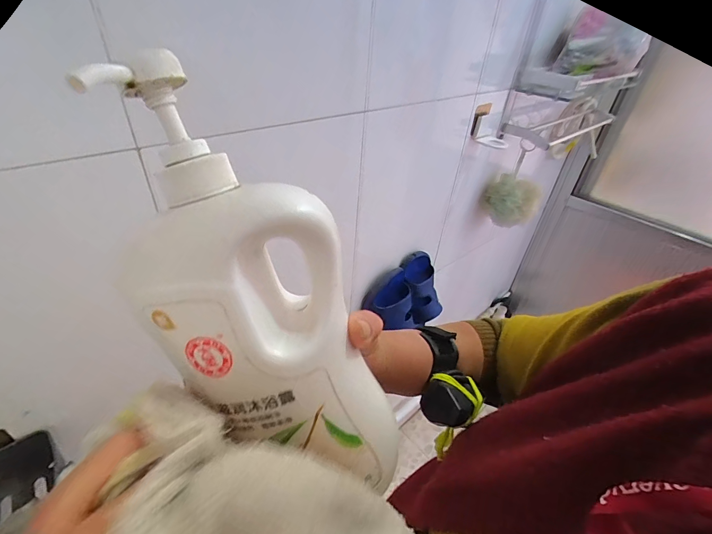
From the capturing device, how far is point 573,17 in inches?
27.45

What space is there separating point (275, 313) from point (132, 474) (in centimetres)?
9.0

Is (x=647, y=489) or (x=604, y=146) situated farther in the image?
(x=604, y=146)

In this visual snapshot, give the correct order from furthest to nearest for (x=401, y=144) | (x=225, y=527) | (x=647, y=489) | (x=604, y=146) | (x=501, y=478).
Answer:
(x=604, y=146)
(x=401, y=144)
(x=501, y=478)
(x=647, y=489)
(x=225, y=527)

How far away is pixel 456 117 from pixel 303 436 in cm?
77.5

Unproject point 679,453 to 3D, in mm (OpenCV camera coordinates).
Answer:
(155, 89, 166)

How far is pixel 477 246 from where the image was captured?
4.598 feet

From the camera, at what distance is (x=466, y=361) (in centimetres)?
36.4

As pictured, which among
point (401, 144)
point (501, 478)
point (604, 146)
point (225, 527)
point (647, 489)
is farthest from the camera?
point (604, 146)

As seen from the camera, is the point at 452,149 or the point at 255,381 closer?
the point at 255,381

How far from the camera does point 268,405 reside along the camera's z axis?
18.1cm

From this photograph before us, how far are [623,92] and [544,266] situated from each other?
0.69 meters

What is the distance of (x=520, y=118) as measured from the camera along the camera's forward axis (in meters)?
1.03

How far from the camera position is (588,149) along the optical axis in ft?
3.81

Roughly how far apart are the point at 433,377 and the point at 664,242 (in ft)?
4.19

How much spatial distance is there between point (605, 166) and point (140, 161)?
1.48m

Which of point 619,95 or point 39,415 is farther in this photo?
point 619,95

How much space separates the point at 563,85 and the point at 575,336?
700 millimetres

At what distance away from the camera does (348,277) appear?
0.69 metres

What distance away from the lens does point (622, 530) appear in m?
0.14

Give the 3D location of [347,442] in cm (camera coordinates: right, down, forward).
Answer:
(-0.5, 10.2, 20.2)

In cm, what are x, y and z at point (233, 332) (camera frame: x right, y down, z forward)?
(-5.8, 3.1, 16.4)

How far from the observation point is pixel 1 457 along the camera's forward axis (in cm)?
37.3
